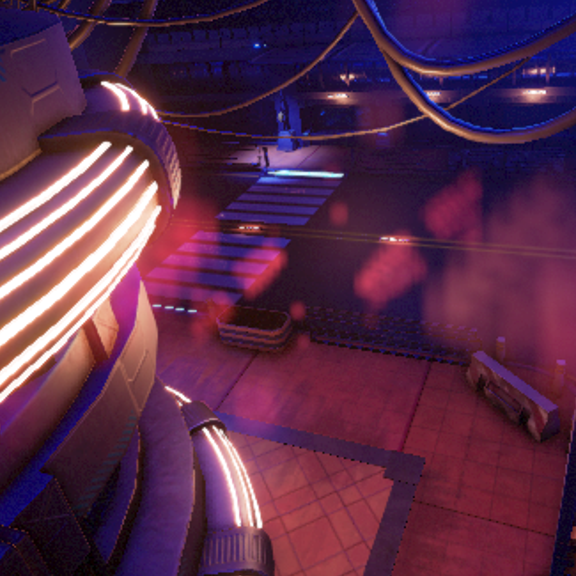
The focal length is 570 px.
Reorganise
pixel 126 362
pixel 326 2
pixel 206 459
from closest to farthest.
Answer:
pixel 126 362, pixel 206 459, pixel 326 2

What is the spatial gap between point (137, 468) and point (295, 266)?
15.6 m

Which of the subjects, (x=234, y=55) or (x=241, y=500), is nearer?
(x=241, y=500)

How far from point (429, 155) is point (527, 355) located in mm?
16241

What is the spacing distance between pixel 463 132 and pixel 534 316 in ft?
36.0

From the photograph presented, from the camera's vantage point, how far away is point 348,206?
2546cm

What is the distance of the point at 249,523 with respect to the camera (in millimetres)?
6687

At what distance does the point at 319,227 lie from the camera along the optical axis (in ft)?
78.8

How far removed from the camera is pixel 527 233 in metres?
21.2

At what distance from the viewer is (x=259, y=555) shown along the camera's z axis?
20.6ft

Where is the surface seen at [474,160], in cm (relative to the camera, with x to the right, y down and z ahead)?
(894, -612, 2644)

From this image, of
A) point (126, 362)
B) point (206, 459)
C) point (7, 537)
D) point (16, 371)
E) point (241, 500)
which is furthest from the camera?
point (206, 459)

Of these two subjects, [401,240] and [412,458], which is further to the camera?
[401,240]

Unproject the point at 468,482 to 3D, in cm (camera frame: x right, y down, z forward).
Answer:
(391, 416, 1213)

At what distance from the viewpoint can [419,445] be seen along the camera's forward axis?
43.2 feet

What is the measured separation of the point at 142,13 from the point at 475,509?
11.0 meters

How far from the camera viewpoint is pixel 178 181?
163 inches

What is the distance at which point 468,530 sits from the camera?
36.8ft

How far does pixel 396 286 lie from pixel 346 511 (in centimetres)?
910

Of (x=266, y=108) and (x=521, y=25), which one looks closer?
(x=521, y=25)

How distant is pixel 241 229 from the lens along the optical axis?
24.9 m

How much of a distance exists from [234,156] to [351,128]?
6962 millimetres

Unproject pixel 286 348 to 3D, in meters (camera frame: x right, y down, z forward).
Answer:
(0.00, 1.75, 16.81)
